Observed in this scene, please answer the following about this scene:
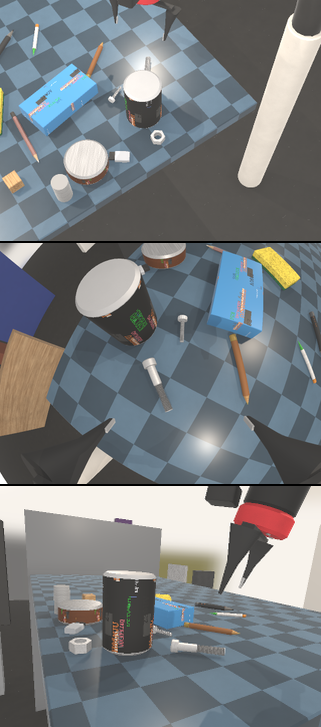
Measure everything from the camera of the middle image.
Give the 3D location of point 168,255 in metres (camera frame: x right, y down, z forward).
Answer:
(0.010, -0.186, 0.203)

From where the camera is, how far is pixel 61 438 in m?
1.096

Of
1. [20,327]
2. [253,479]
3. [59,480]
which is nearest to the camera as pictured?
[59,480]

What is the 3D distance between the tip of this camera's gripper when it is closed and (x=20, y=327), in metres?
1.971

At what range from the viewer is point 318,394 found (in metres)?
0.159

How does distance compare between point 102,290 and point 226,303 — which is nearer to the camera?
point 102,290

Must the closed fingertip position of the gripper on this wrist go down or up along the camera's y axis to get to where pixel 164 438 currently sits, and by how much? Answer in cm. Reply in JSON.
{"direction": "down", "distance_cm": 6.5}

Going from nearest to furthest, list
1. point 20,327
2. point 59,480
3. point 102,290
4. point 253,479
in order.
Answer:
point 59,480 → point 102,290 → point 253,479 → point 20,327

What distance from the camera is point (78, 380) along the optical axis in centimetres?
22.9

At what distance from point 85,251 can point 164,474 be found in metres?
2.354

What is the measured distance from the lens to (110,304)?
0.374 feet

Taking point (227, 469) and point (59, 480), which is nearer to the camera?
point (59, 480)

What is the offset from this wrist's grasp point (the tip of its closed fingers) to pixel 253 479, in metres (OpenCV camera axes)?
(0.142, 0.159, 0.053)

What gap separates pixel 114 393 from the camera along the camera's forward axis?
0.216 m

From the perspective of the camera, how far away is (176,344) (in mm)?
213

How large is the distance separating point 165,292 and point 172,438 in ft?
0.761

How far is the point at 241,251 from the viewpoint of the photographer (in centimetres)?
22.5

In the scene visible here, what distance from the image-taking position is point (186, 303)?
0.725 ft

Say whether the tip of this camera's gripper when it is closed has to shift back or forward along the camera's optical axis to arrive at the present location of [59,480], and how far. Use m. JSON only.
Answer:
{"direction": "back", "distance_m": 0.065}

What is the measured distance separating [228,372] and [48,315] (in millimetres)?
1940

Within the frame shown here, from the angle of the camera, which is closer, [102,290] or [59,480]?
[59,480]

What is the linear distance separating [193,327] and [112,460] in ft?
4.128

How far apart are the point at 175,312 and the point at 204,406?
15.1 cm

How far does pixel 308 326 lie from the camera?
180 mm

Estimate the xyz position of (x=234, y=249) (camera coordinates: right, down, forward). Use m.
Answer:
(0.160, -0.257, 0.227)

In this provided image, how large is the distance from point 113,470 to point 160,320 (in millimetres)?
1311

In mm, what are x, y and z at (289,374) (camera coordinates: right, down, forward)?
(216, 19, 178)
